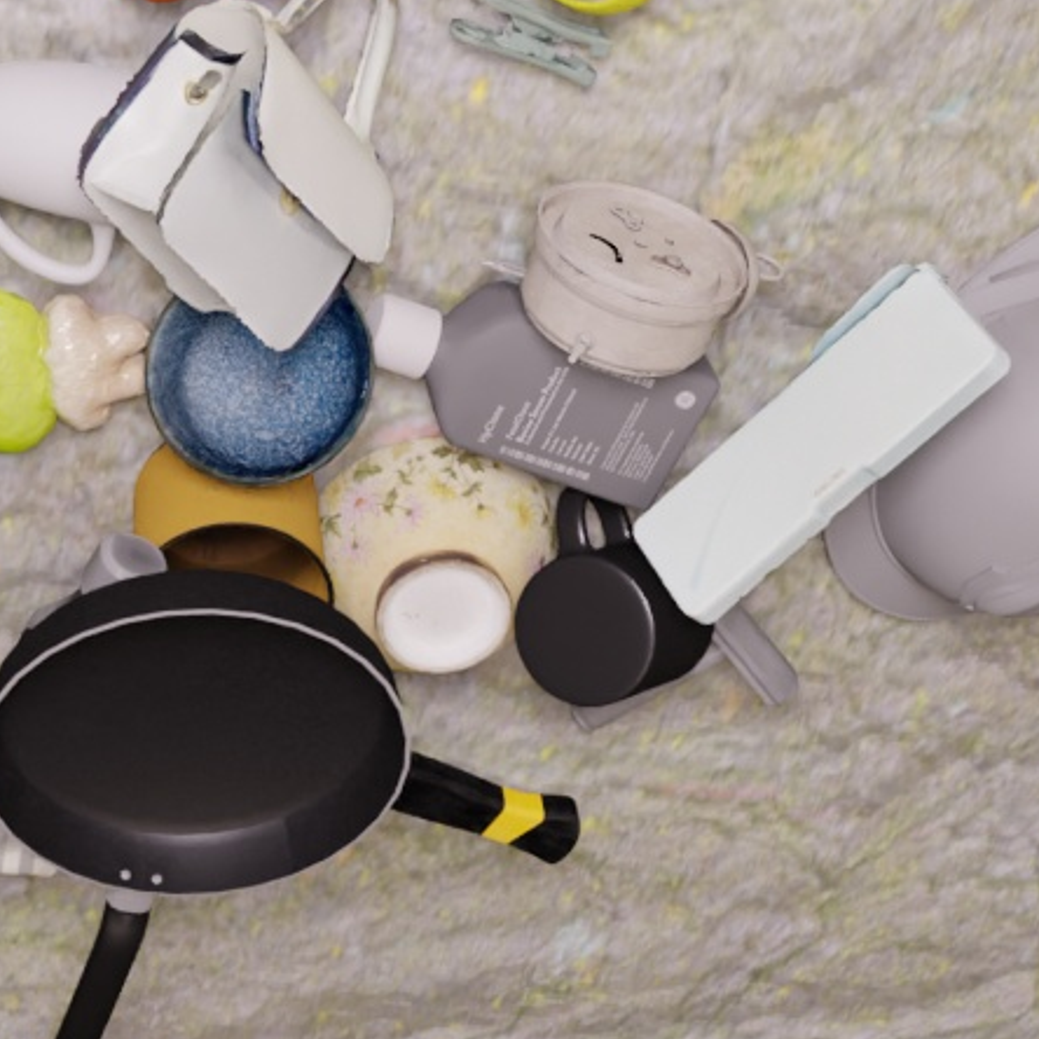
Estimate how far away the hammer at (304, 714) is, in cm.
109.0
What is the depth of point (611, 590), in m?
1.083
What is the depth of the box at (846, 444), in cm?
106.9
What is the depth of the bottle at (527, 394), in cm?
108.4
